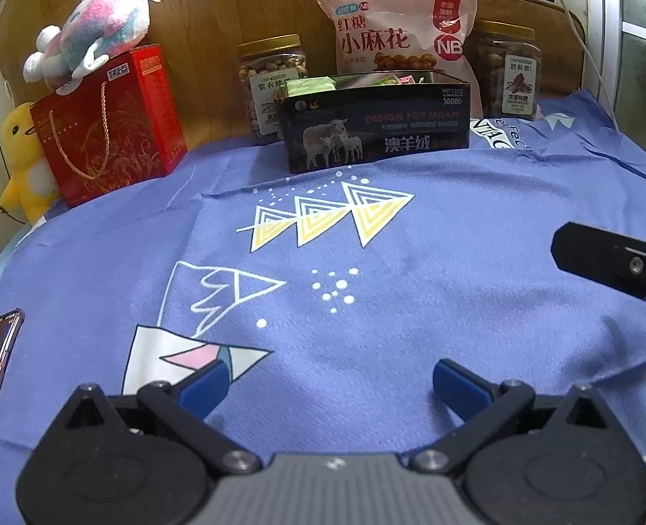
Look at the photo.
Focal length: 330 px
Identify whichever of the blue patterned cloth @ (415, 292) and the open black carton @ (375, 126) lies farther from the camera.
the open black carton
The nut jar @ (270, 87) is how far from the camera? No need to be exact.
39 centimetres
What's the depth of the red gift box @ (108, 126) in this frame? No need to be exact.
35 centimetres
